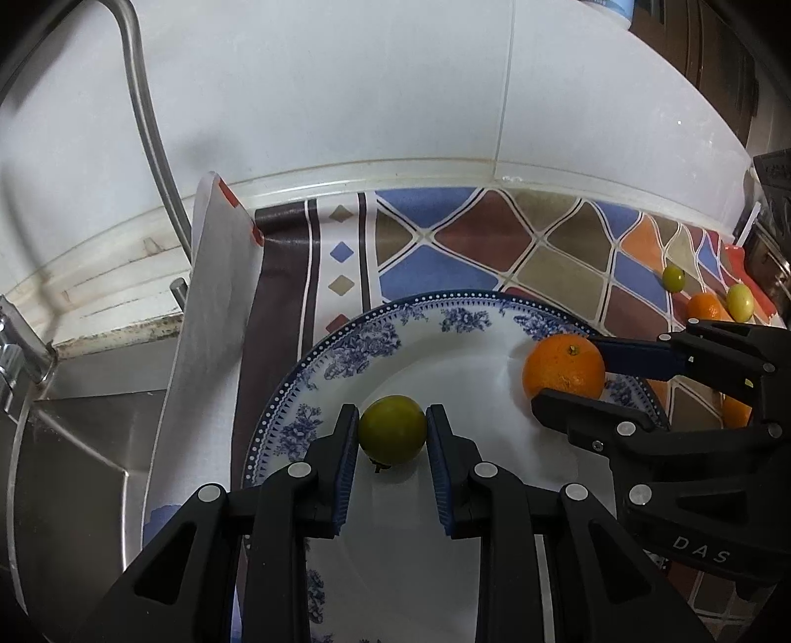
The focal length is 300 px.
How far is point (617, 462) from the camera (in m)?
0.069
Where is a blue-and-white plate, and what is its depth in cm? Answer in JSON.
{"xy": [356, 346], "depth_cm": 14.9}
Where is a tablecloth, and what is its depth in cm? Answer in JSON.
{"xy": [213, 307], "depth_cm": 13.1}
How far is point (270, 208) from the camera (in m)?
0.187
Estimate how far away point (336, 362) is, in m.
0.143
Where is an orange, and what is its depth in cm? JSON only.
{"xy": [564, 366], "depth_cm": 11.8}
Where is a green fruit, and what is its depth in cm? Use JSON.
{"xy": [392, 429], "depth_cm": 10.2}
